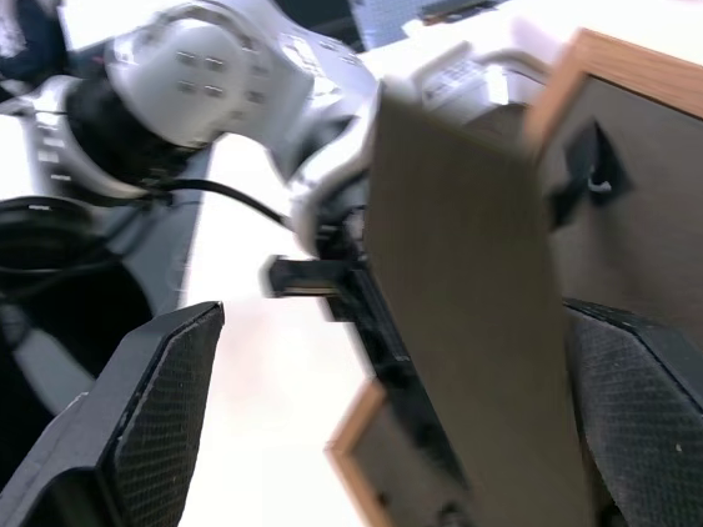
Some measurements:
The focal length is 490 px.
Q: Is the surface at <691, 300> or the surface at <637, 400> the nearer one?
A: The surface at <637, 400>.
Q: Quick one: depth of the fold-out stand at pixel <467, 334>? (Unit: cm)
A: 9.3 centimetres.
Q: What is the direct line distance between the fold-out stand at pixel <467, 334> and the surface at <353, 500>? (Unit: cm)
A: 12.4 centimetres.
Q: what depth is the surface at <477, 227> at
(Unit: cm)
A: 8.3 centimetres.
